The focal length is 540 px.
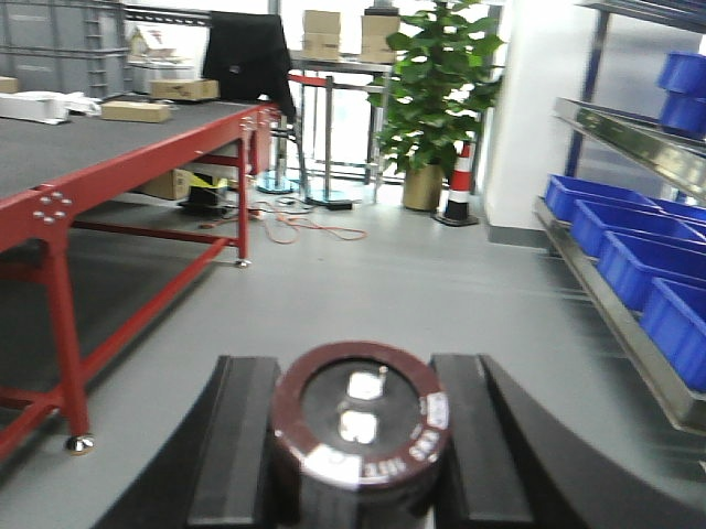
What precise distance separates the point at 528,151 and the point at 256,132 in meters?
1.44

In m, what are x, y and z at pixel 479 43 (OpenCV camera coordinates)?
(0.718, -1.160, 3.156)

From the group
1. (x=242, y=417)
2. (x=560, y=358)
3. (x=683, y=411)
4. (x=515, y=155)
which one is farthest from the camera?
(x=515, y=155)

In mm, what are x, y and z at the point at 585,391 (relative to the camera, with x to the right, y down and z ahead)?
(808, 513, 1931)

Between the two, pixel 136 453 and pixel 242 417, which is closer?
pixel 242 417

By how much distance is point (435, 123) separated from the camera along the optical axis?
3212 millimetres

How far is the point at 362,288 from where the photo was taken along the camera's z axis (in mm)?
2559

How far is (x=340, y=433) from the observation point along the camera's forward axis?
88 millimetres

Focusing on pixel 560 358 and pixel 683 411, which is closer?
pixel 683 411

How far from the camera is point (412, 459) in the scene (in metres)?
0.08

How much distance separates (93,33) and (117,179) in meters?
1.20

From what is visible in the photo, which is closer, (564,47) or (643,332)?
(643,332)

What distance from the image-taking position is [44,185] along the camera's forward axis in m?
1.32

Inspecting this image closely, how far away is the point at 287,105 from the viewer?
2.88m

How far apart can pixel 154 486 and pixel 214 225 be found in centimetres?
319.8

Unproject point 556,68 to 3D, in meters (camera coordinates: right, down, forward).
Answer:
(1.018, -0.891, 2.776)

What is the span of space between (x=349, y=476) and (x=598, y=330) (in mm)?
2493

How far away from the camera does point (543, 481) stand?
0.253ft

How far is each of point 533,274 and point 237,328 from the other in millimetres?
1515

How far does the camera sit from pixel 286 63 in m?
2.76

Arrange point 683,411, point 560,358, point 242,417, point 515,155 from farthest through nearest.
point 515,155 > point 560,358 > point 683,411 > point 242,417

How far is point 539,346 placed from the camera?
2.18 m

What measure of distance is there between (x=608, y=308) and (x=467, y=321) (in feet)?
2.03
